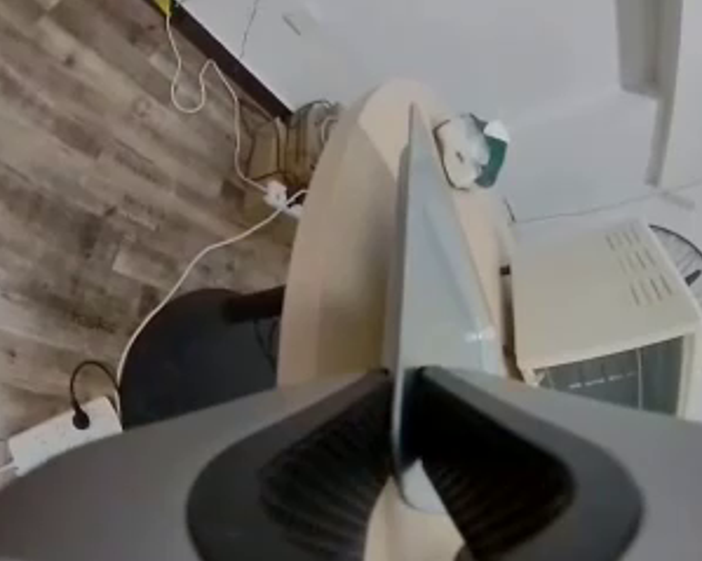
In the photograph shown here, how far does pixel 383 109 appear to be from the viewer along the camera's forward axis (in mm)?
302

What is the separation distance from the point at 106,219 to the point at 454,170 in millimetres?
794

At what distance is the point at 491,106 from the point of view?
118.0cm

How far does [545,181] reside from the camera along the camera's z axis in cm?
146.6

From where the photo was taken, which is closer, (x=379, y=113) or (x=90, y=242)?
(x=379, y=113)

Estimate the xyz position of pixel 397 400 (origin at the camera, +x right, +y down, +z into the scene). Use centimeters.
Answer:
(1.4, 3.8, 11.1)

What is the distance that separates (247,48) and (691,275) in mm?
1775

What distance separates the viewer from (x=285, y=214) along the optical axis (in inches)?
47.91

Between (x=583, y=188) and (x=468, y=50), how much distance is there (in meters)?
0.986

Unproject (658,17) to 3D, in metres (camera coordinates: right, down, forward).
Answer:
(1.004, -0.813, 0.686)

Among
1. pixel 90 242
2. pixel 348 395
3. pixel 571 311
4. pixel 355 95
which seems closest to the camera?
pixel 348 395

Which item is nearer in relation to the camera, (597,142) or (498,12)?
(498,12)

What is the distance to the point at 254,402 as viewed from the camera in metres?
0.096

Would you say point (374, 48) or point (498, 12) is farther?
point (374, 48)

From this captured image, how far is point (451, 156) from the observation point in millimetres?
422

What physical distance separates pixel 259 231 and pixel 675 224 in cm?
191.8

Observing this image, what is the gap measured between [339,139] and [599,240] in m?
0.502

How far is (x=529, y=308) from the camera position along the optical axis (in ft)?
1.645

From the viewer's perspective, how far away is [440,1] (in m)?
0.806

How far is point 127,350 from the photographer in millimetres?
779

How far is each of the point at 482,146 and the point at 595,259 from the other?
27.4 centimetres

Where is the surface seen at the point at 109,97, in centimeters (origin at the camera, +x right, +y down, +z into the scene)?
(-64.5, -43.9, 75.5)

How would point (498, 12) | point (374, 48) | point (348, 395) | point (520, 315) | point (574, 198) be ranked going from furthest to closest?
point (574, 198) > point (374, 48) > point (498, 12) > point (520, 315) > point (348, 395)
